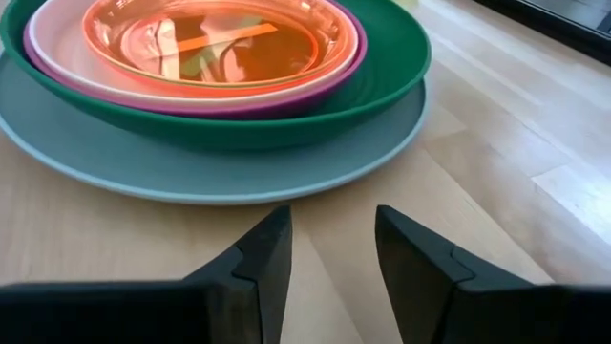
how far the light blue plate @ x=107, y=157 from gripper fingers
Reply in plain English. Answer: Approximately 115 mm.
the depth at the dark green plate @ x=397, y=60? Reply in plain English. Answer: About 212 mm from the camera.
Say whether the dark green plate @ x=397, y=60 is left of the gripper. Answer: nope
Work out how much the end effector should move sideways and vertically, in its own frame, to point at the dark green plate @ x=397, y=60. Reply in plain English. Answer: You'd move 53 mm right and 53 mm up.
